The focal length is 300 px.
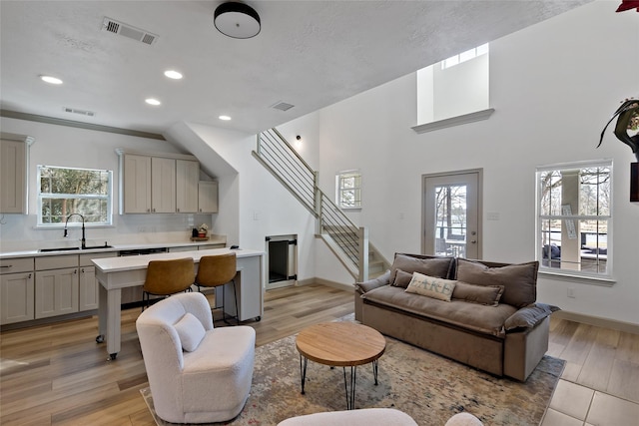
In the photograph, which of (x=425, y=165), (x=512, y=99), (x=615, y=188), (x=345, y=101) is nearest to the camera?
(x=615, y=188)

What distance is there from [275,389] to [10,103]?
15.4ft

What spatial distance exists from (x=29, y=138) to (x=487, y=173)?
6.47m

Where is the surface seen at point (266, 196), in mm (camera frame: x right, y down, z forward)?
(-961, -305, 5469)

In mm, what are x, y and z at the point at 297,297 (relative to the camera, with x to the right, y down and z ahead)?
(-377, 1424, 5102)

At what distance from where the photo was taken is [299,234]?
5965 millimetres

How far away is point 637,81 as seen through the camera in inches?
136

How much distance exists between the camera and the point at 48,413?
2180 millimetres

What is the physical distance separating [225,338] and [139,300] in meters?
3.01

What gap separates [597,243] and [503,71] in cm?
268

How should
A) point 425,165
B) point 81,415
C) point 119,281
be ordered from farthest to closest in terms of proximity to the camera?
point 425,165
point 119,281
point 81,415

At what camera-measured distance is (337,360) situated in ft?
6.84

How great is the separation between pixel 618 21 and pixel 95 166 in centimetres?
729

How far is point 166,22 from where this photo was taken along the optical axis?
2180 mm

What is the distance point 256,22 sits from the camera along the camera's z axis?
6.77 ft

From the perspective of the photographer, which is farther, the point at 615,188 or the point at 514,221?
the point at 514,221

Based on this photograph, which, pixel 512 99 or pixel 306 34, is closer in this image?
pixel 306 34

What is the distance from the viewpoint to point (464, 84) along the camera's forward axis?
5180mm

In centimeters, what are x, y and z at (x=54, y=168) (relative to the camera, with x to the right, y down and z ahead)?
(-391, -66, 448)

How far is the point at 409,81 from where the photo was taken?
547 centimetres

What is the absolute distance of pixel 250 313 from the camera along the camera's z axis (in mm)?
3906

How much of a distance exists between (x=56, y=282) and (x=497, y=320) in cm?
508
